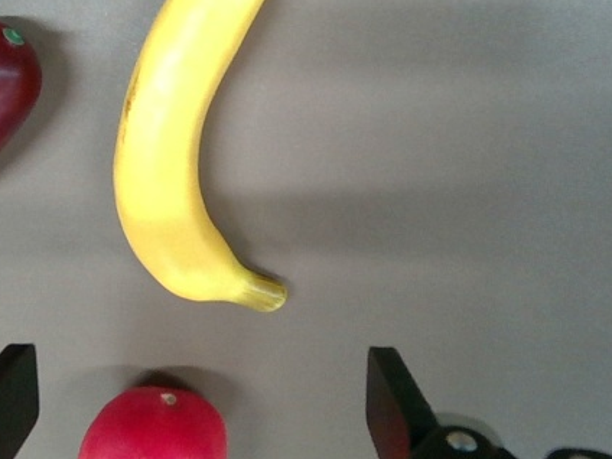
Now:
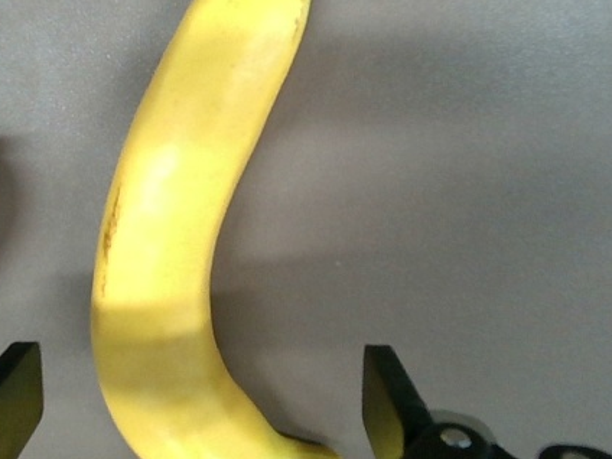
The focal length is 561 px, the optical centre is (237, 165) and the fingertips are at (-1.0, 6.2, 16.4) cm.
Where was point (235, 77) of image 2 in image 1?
out of view
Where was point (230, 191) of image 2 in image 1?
[216, 80]
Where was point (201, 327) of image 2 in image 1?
[190, 174]
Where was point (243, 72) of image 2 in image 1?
out of view
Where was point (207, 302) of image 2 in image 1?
[195, 156]
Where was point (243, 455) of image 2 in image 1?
[211, 271]
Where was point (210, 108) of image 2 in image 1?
[204, 20]
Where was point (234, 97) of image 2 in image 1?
[222, 13]
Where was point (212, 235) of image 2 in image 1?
[202, 109]
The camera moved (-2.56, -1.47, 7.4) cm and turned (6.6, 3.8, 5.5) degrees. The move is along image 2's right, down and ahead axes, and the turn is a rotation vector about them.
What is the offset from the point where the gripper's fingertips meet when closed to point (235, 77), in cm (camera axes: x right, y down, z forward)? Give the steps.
Same point in image 1: out of view, so can't triangulate
Depth ≈ 15.9 cm
Right of the camera = (x - centre x) * depth / focal length = (235 - 237) * 15.9 / 561 = -0.1 cm
Down from the camera = (y - centre y) * depth / focal length = (77 - 165) * 15.9 / 561 = -2.5 cm
Offset = (right, down, depth) - fingertips = (-0.1, -2.5, 15.9) - (-1.0, 6.2, 16.4) = (0.9, -8.7, -0.5) cm
If I closed now, would that point be between the fingertips? no
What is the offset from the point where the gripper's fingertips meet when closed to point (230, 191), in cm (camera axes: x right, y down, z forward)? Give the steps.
Same point in image 1: (216, 80)
Lens distortion: small
With the camera's turn undone = (216, 80) rotated by (-6.6, -3.8, -5.5) degrees = (174, 149)
Shift in x = 174 - 230 = -56 px
Pixels from centre = 174 - 237 = -63 px
Depth = (focal length * move right - pixels from centre * move ahead) / shift = (561 * (-2.56) - (-63) * 7.4) / (-56) = (-1436.16 - (-466.2)) / (-56) = -969.96 / (-56) = 17.3 cm
Right of the camera = (x - centre x) * depth / focal length = (230 - 237) * 17.3 / 561 = -0.2 cm
Down from the camera = (y - centre y) * depth / focal length = (191 - 165) * 17.3 / 561 = 0.8 cm
Offset = (right, down, depth) - fingertips = (-0.2, 0.8, 17.3) - (-1.0, 6.2, 16.4) = (0.8, -5.4, 0.9) cm
If I closed now, would that point be between the fingertips? no
